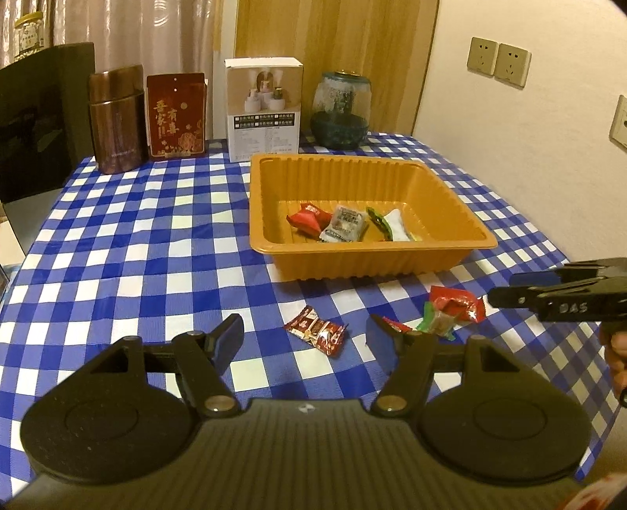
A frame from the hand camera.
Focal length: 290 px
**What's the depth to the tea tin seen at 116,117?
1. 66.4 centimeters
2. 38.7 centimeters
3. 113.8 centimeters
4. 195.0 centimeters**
2.

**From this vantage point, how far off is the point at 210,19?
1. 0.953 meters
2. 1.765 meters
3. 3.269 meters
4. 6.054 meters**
1.

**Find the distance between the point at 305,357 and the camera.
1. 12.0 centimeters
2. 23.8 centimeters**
2.

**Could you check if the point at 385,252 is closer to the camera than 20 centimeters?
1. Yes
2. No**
2.

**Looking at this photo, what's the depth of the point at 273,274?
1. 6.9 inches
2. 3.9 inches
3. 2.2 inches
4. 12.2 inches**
4.

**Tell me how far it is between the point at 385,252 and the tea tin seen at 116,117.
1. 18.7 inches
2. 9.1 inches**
1.

